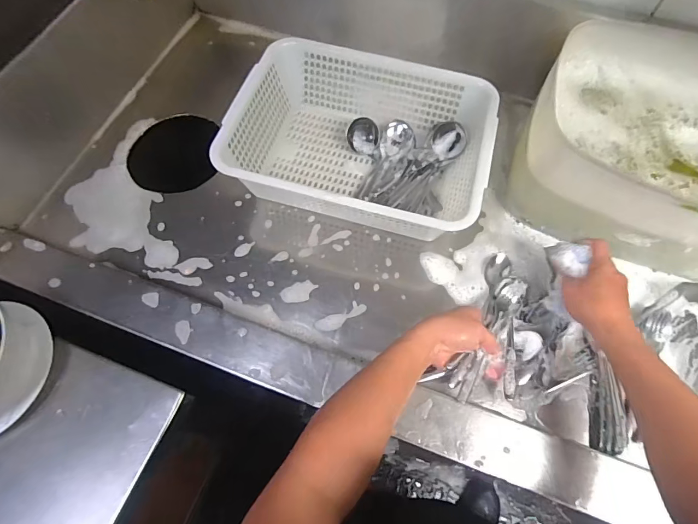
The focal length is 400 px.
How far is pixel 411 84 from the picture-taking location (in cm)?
68.0

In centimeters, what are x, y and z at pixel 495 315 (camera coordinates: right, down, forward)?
(20.8, 7.6, 56.6)

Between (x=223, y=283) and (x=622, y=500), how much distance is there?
822mm

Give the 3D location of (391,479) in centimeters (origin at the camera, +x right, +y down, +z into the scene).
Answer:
(12.6, 65.2, 119.7)

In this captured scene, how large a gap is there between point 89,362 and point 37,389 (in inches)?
2.62

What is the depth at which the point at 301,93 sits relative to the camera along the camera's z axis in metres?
0.730

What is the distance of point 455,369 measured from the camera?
0.520 meters

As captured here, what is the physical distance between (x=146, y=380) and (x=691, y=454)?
0.590 metres

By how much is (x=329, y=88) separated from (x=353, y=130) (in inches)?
3.73

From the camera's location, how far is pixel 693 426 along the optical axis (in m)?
0.365

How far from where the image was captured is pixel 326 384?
531mm

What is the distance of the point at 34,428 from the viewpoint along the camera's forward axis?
0.497 meters

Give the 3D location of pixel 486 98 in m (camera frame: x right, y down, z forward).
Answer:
(0.221, -0.263, 0.642)

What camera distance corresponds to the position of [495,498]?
3.837ft

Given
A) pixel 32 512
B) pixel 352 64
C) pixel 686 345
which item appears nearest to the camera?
pixel 32 512

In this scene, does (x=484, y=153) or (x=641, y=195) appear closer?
(x=641, y=195)

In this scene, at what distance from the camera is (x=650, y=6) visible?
2.030 feet

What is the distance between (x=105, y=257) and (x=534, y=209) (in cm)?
67.4

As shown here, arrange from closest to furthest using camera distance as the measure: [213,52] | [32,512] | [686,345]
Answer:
[32,512]
[686,345]
[213,52]

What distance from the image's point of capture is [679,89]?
0.648 meters

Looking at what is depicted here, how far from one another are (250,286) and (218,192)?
0.178 metres

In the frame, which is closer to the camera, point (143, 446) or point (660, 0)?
point (143, 446)

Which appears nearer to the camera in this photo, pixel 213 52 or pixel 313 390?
pixel 313 390
